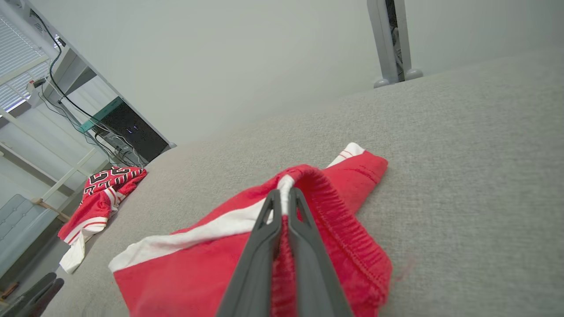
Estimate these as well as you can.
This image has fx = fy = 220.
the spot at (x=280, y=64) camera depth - 58.5 cm
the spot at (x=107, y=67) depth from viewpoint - 80.5 cm
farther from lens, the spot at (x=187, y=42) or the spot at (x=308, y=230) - the spot at (x=187, y=42)
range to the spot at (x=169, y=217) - 30.1 cm
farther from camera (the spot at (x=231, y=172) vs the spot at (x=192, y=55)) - the spot at (x=192, y=55)
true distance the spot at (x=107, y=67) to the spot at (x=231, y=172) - 84.7 cm
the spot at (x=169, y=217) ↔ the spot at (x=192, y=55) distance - 53.6 cm
